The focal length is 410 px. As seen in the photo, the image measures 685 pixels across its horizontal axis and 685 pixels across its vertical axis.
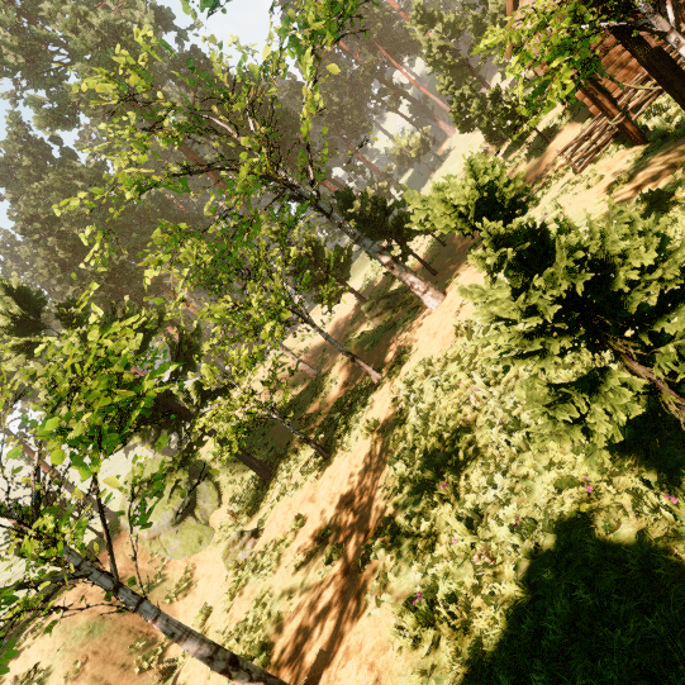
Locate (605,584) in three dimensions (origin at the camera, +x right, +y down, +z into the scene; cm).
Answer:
(237, 217, 366)

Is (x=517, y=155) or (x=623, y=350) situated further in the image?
(x=517, y=155)

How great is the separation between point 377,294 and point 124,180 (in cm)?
2035

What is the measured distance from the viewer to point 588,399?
2.89m

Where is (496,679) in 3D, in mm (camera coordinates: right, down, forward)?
(1347, 2912, 3592)

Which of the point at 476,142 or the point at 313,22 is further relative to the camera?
the point at 476,142

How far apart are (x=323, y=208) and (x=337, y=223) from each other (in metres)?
0.73

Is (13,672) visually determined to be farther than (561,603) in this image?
Yes

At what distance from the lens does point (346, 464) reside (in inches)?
504

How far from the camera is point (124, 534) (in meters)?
20.7

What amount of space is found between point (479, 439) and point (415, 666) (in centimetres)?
346

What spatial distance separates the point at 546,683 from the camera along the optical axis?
3.32 metres

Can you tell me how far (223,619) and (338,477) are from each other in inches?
180

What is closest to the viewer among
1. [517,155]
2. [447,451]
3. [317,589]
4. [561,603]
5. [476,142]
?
[561,603]

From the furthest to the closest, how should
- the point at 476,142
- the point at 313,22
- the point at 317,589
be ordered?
the point at 476,142
the point at 313,22
the point at 317,589

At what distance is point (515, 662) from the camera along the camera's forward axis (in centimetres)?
380

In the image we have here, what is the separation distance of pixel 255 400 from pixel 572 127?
16922 millimetres

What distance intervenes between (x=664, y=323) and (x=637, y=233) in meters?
0.68

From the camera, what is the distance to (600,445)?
2.75 metres

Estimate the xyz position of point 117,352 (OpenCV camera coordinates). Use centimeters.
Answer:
(-381, 16, 701)

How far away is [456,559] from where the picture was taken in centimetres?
566

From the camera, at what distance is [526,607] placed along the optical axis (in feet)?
13.6

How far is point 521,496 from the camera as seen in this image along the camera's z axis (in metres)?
5.46
